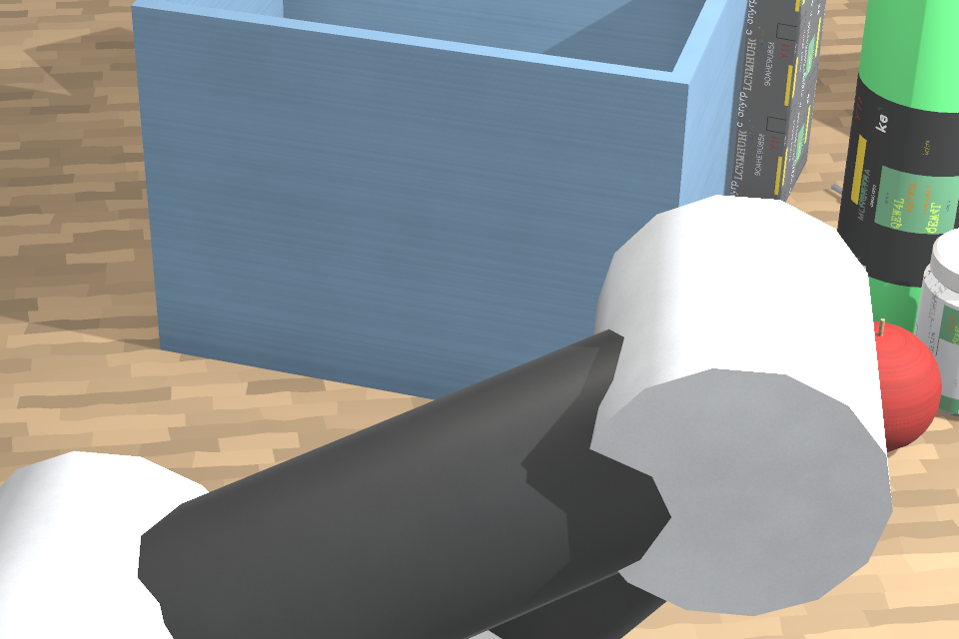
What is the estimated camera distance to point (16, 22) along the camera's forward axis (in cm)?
155.2

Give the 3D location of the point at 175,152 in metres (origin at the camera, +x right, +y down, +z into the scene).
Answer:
(-0.167, -0.092, 1.098)

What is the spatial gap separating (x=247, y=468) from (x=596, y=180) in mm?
246

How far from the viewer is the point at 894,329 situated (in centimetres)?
108.5

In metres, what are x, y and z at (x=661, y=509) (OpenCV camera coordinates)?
(0.064, 0.066, 0.697)

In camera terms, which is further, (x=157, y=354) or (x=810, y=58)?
(x=810, y=58)

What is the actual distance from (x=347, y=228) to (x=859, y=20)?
0.64 m

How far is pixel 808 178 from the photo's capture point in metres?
1.36

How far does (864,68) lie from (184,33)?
384mm

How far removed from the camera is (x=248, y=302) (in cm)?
113.9

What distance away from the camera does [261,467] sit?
1.08 metres

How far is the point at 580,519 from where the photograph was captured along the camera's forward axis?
68.7 centimetres

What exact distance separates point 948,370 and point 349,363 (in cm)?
33.8

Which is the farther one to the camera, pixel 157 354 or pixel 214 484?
pixel 157 354

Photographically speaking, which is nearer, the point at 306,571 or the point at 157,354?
the point at 306,571

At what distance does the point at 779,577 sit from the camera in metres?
0.71

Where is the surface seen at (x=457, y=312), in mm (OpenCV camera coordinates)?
(-12, -4, 1102)

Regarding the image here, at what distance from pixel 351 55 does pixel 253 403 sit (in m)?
0.22

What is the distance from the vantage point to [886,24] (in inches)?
43.49

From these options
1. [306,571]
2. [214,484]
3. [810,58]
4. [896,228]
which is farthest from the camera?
[810,58]

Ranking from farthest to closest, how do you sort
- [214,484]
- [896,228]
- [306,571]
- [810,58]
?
[810,58] → [896,228] → [214,484] → [306,571]

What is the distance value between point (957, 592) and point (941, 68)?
0.29 meters

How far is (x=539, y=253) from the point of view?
3.498ft
